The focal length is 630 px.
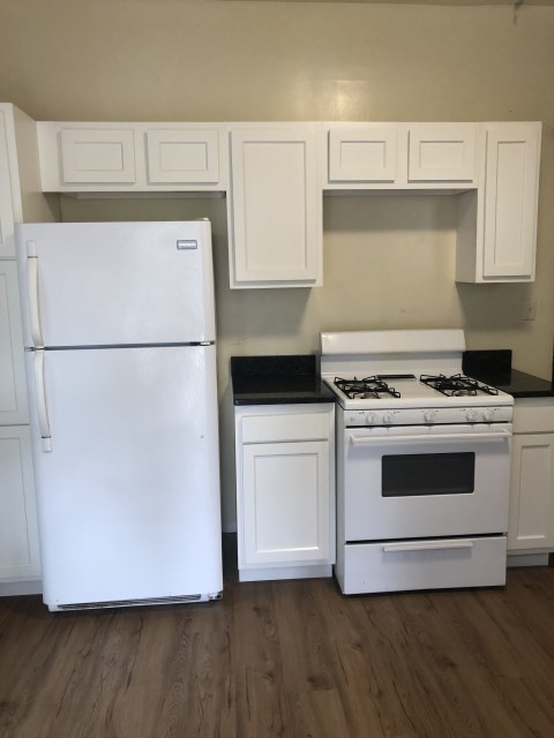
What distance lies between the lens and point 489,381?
3053mm

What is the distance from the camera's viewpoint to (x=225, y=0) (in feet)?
9.68

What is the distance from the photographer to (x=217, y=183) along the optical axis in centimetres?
280

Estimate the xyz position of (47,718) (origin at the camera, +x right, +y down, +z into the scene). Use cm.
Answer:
(-75, 115, 206)

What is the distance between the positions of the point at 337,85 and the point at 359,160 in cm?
50

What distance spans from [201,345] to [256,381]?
0.67 m

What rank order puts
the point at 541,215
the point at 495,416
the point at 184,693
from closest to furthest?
the point at 184,693, the point at 495,416, the point at 541,215

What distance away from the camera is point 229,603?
2742 millimetres

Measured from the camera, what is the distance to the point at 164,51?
2977mm

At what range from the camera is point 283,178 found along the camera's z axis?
2793 mm

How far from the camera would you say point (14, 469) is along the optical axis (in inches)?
105

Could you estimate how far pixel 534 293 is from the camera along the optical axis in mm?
3314

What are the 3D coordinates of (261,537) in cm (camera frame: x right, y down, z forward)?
(-7, 75, 279)

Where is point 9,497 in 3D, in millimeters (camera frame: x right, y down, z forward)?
(-1145, 551, 2691)

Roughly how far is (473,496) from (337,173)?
1.55 meters

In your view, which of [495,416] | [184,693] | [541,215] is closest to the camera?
[184,693]

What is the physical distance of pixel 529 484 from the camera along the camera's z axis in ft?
9.36

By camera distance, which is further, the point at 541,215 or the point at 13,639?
the point at 541,215

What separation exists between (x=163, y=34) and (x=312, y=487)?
2225 millimetres

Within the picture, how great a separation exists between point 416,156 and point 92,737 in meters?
2.60

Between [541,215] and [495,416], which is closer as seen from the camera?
[495,416]

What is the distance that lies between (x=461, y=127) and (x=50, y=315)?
1.98m

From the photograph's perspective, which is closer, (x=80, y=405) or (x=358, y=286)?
(x=80, y=405)
